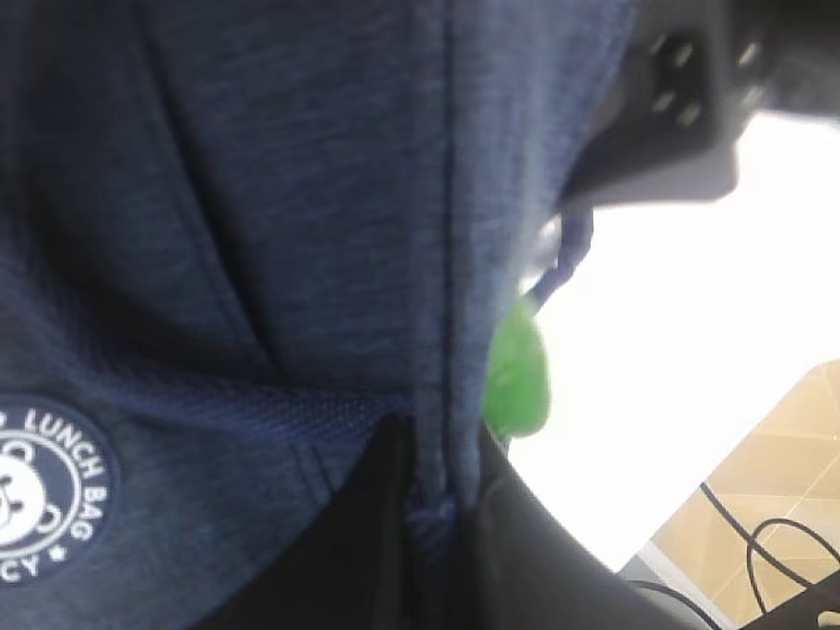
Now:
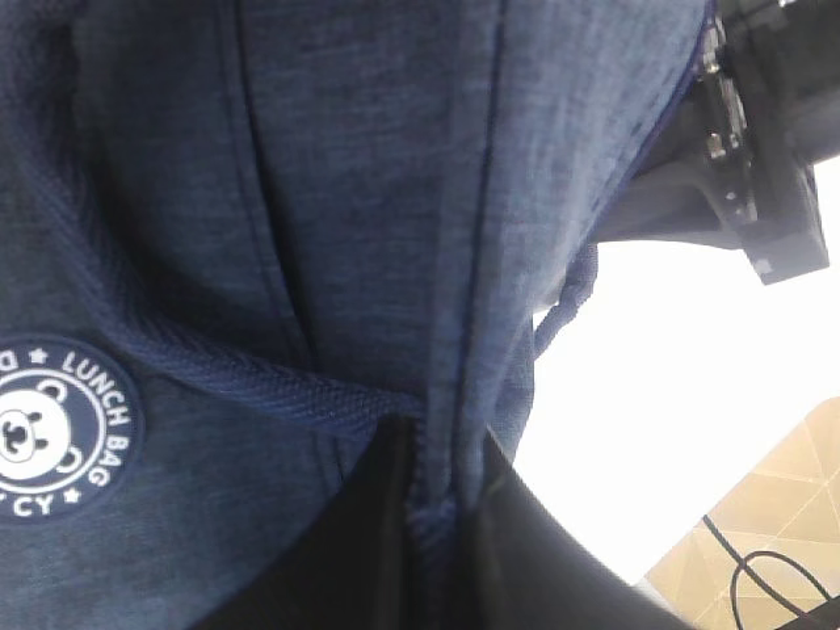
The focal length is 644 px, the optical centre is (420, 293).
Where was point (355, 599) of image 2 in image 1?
on the gripper
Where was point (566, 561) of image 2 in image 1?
on the gripper
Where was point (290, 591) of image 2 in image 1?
on the gripper
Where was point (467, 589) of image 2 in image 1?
on the gripper
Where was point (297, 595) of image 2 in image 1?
on the gripper
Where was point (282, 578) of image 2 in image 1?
on the gripper
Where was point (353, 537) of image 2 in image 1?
on the gripper
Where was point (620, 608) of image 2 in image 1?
on the gripper
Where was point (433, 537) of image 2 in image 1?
on the gripper
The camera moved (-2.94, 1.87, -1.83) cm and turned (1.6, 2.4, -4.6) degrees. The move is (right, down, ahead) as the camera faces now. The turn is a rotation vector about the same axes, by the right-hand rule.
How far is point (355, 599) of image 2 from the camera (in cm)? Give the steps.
In image 1: it moves with the camera, so can't triangulate
Depth by eye ≈ 6.6 cm
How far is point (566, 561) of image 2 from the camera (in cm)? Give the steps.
In image 1: it moves with the camera, so can't triangulate
Depth by eye ≈ 7.3 cm
